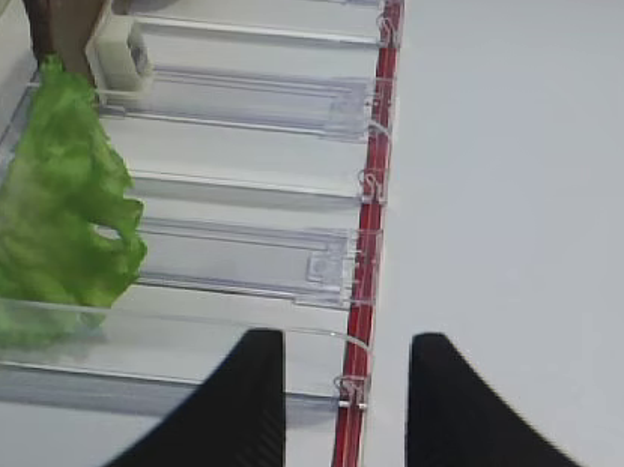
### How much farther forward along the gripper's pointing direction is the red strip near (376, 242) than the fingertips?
around 0.212 metres

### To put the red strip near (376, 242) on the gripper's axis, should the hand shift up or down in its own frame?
down

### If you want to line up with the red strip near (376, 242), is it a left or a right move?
right

